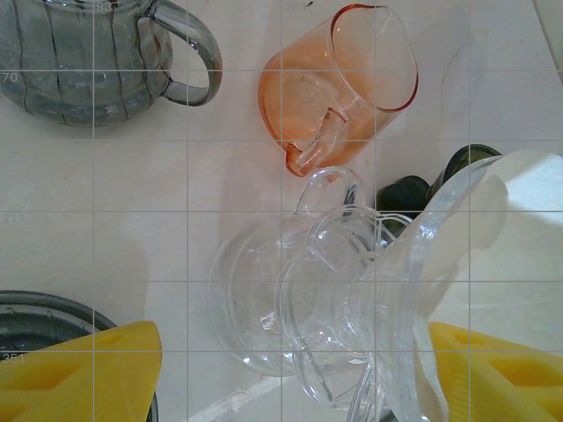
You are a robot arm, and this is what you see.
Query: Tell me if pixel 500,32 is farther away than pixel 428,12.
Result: yes
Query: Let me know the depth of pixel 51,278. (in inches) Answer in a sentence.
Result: From where the picture was taken, pixel 51,278 is about 7.5 inches away.
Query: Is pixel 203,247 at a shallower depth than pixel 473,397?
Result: no
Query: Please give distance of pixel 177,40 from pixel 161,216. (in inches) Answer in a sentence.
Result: The Euclidean distance from pixel 177,40 to pixel 161,216 measures 5.3 inches.
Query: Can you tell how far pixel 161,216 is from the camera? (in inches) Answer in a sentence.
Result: Looking through the camera, pixel 161,216 is about 8.9 inches away.
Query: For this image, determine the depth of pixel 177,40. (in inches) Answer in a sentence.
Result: Judging by eye, pixel 177,40 is 10.0 inches from the camera.
